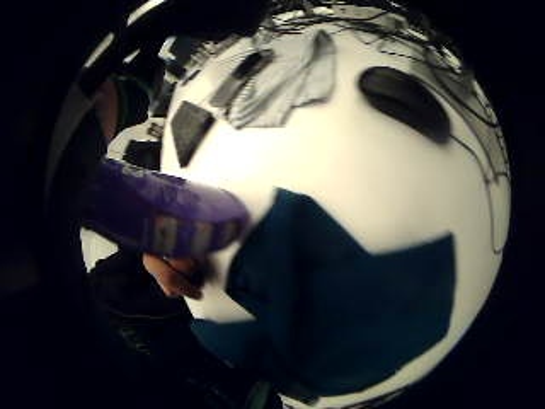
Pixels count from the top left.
(1) Is the spot at pixel (290, 212) farther from the camera than the spot at pixel (237, 113)? (Y/N)
Solution: N
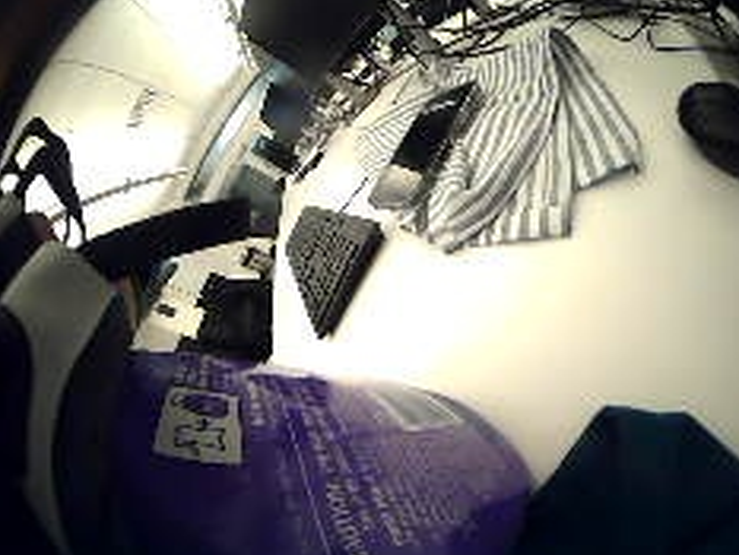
(2) Is the spot at pixel (531, 347) farther from the camera than the spot at pixel (601, 375)? (Y/N)
Solution: Y
